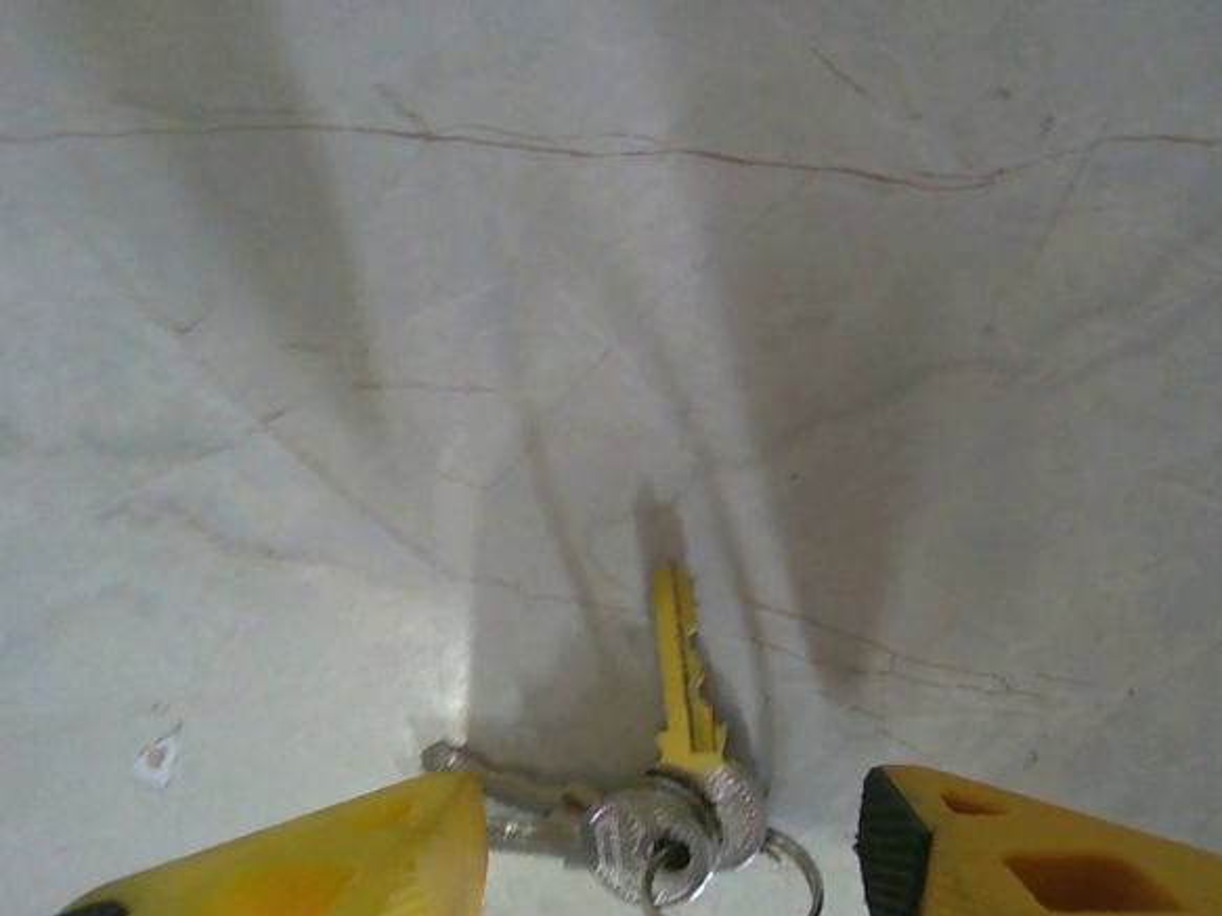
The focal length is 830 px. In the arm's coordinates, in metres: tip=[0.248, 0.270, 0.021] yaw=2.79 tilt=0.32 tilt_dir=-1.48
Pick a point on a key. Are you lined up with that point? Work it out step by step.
Key: at (692, 745)
Going straight down, the gripper lands at: (681, 786)
Gap right in the picture ≈ 0.001 m
Gap up in the picture ≈ 0.006 m
Picture right, in the arm's axes = (cos(yaw), sin(yaw)) = (cos(2.79), sin(2.79)) = (-0.939, 0.344)
Picture up, in the arm's axes = (-sin(yaw), cos(yaw)) = (-0.344, -0.939)
Move = gap right * picture right + gap up * picture up = 0.001 * (-0.939, 0.344) + 0.006 * (-0.344, -0.939) = (-0.003, -0.005) m
Target = tip + move = (0.248, 0.270) + (-0.003, -0.005) = (0.245, 0.265) m
Length of the move = sqrt((-0.003)^2 + (-0.005)^2) = 0.006 m
Lined up (within 0.02 m)? 0.006 < 0.02, so yes
